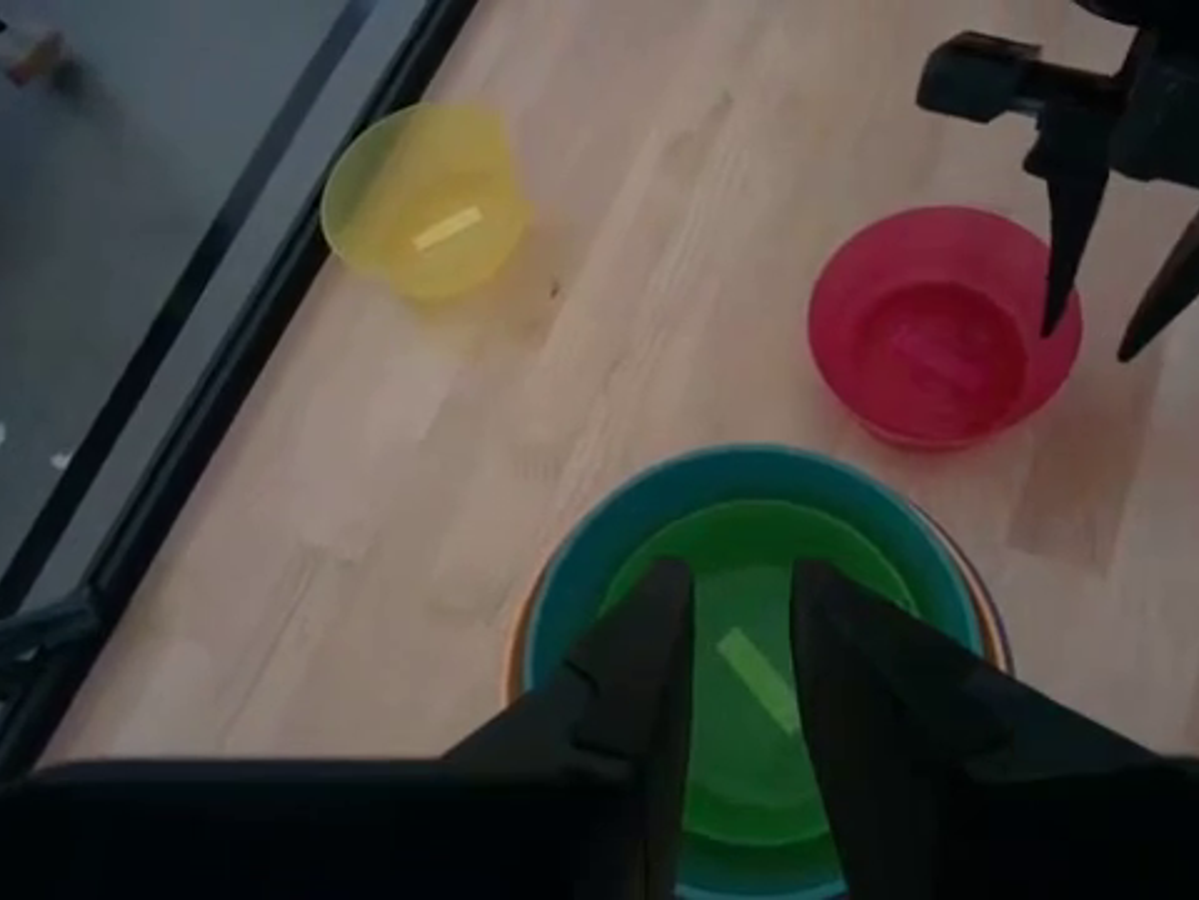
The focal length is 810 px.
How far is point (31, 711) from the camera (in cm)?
42.9
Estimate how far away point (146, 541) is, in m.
0.459
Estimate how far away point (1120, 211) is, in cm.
41.4
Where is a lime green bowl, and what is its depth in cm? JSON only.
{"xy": [738, 511], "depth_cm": 31.2}
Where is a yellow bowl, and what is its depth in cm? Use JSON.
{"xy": [423, 203], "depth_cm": 50.4}
